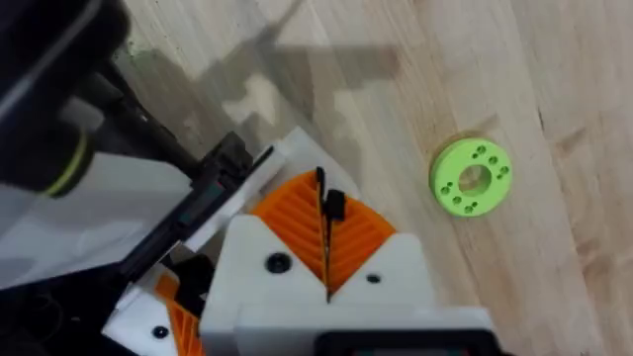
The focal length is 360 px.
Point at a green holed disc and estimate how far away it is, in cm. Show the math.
Pixel: (471, 171)
Opposite edges: (442, 205), (500, 147)
Span in pixels = √((500 - 442)² + (205 - 147)²) = 82 px
Physical span ≈ 8.7 cm
Depth = focal length · physical span / span in pixels = 360 · 8.7 / 82 = 38.2 cm
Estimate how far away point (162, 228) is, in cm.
19.0
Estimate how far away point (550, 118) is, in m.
0.404
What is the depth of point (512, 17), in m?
0.368
